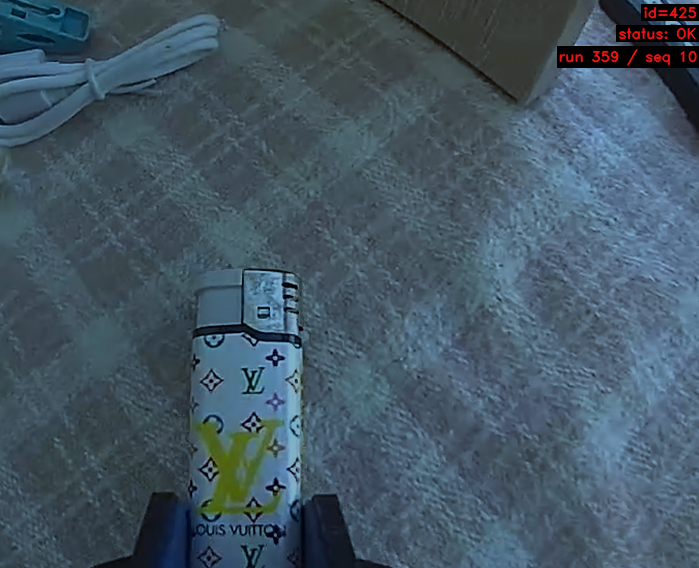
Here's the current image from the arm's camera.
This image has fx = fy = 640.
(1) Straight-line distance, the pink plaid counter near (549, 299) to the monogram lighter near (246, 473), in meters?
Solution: 0.084 m
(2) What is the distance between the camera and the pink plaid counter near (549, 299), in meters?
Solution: 0.152 m
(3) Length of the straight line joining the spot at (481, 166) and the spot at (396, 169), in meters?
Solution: 0.023 m
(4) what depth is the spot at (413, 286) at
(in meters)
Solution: 0.151 m
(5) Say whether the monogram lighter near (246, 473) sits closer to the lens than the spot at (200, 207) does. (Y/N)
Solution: Y
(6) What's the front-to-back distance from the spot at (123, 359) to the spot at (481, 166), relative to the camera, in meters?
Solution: 0.025 m
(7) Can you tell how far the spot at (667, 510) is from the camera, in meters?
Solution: 0.133 m
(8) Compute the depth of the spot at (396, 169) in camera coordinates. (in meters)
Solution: 0.163 m
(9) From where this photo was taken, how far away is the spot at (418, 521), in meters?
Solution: 0.129 m
